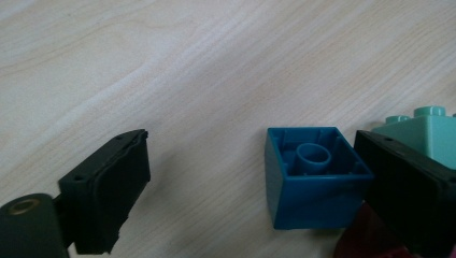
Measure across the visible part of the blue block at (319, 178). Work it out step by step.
True size ≈ 3.7 cm
Endpoints: (318, 127), (320, 227)
Apparent size = √((320 − 318)² + (227 − 127)²) = 100 px
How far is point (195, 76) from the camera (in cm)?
11.6
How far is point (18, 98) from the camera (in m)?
0.11
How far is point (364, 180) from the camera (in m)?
0.07
